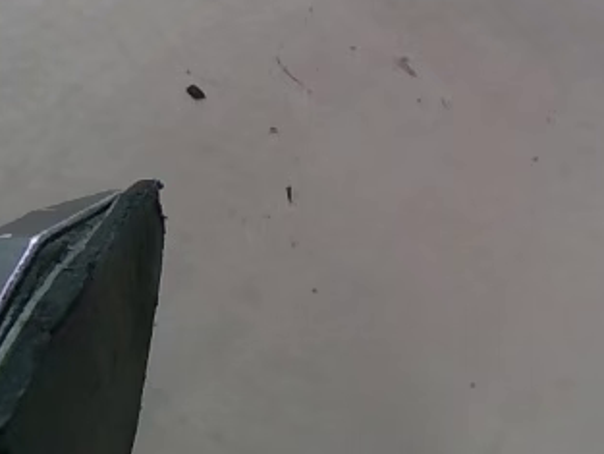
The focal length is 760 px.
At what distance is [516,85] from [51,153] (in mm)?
129

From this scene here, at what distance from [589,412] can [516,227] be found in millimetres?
47

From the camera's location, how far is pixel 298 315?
15.1cm

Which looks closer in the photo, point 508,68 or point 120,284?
point 120,284

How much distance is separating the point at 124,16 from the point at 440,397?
117 mm

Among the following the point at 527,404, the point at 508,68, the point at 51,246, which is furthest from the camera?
the point at 508,68

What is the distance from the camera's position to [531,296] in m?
0.169

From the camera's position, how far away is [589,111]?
216 millimetres

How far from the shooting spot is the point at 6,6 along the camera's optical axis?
0.179 metres

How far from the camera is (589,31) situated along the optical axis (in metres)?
0.243

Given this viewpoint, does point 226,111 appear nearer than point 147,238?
No

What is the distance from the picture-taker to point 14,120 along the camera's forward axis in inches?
6.29

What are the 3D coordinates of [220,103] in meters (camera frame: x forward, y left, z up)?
(0.179, 0.019, 0.030)

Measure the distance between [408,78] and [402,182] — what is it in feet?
0.125

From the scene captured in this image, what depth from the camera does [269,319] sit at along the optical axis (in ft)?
0.487

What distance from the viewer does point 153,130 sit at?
16.9cm

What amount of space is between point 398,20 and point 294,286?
0.101m

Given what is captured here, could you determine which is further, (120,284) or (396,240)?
(396,240)

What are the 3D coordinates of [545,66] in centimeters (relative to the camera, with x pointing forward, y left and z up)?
(22.4, -7.4, 4.9)

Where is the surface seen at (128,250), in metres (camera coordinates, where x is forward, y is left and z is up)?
(0.088, 0.020, -0.002)

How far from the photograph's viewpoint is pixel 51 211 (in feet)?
0.275

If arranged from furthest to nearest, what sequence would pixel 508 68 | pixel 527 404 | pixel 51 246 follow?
pixel 508 68, pixel 527 404, pixel 51 246

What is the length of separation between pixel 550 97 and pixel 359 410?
11.9cm
